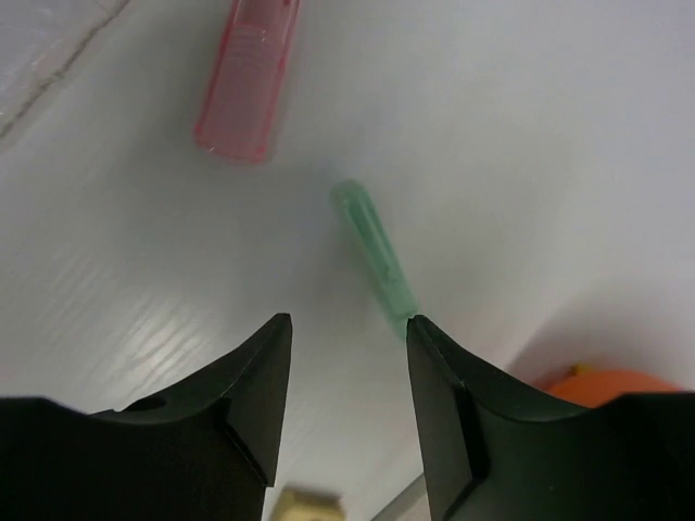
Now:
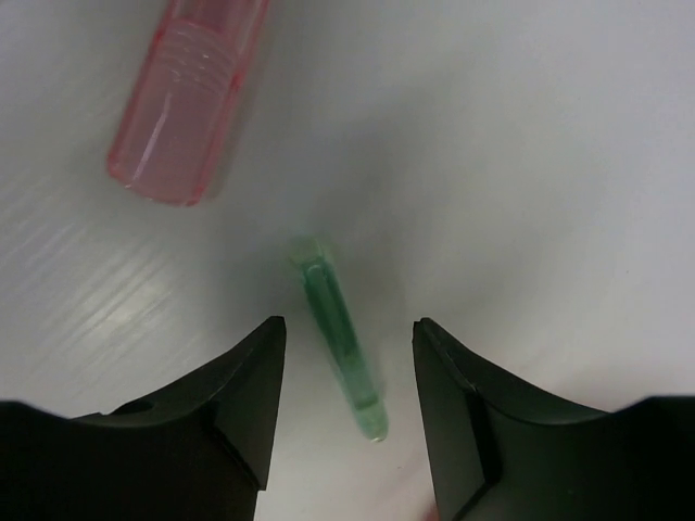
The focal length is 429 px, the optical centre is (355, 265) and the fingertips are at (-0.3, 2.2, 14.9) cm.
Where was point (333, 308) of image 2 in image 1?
[372, 231]
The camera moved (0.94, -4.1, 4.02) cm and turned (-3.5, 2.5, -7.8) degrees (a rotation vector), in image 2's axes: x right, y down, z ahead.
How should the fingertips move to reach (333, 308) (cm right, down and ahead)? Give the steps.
Same point in image 1: (372, 231)
Lens distortion: small
Corrected for the turn = (372, 231) rotated by (3.5, -2.5, 7.8) degrees = (360, 206)
Shift in y = 206 - 308 = -102 px
Pixels from centre = 206 - 265 = -59 px
Depth = (focal length · move down - pixels from centre · move ahead) / shift = (429 · (-4.1) - (-59) · 4.02) / (-102) = (-1758.9 - (-237.18)) / (-102) = -1521.72 / (-102) = 14.9 cm
Right of the camera = (x - centre x) · depth / focal length = (333 - 355) · 14.9 / 429 = -0.8 cm
Down from the camera = (y - centre y) · depth / focal length = (308 - 265) · 14.9 / 429 = 1.5 cm
Offset = (right, down, depth) - fingertips = (-0.8, 1.5, 14.9) - (-0.3, 2.2, 14.9) = (-0.5, -0.7, 0.0) cm
Between the fingers? maybe
